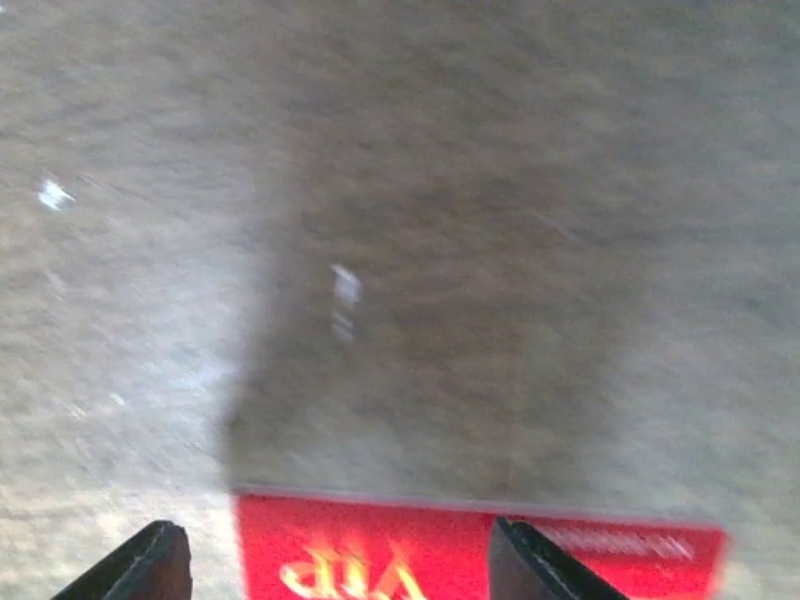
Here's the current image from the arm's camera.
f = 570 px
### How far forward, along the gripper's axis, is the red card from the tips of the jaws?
1.0 centimetres

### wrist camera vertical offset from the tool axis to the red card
down 1.9 centimetres

